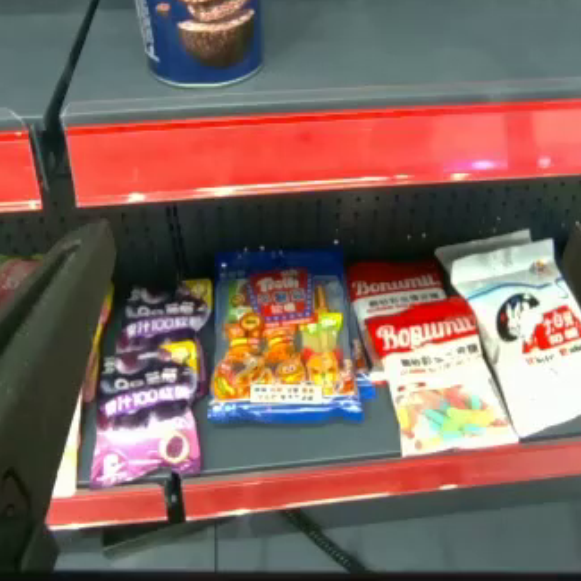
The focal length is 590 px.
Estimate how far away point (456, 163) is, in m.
0.313
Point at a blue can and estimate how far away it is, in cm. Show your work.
Location: (197, 9)
Edges: (138, 13), (258, 10)
Size in pixels = √((258 − 138)² + (13 − 10)²) = 120 px
Real size ≈ 6.1 cm
Distance = focal length × real size / size in pixels = 590 × 6.1 / 120 = 30.0 cm
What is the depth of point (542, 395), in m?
0.641
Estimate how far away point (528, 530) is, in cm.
95.2
